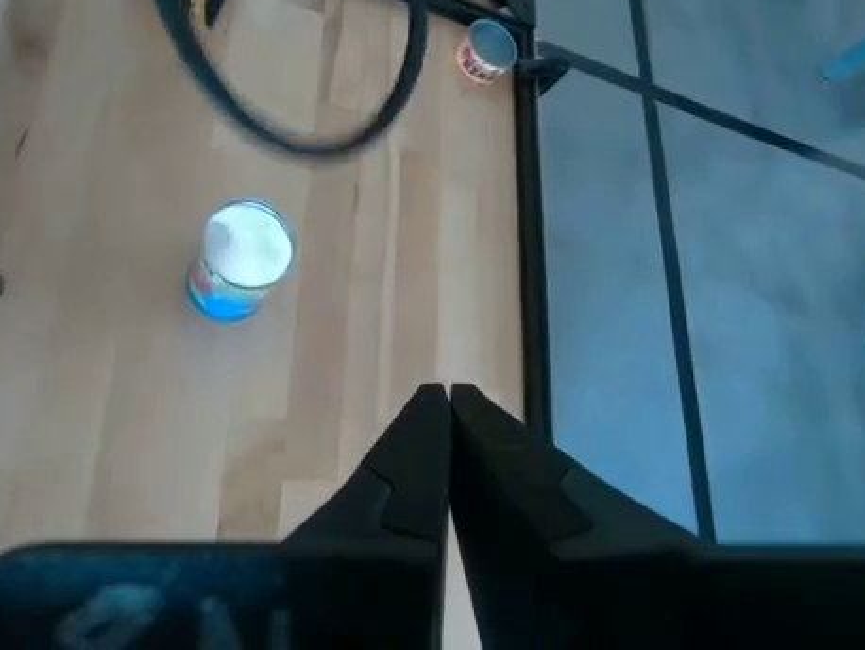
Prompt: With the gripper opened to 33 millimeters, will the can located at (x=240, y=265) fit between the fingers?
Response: No.

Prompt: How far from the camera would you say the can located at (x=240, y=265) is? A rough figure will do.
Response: Approx. 437 millimeters.

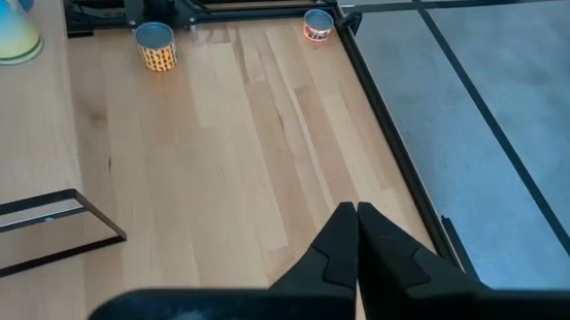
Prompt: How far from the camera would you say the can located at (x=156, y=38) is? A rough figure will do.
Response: Approx. 582 millimeters.

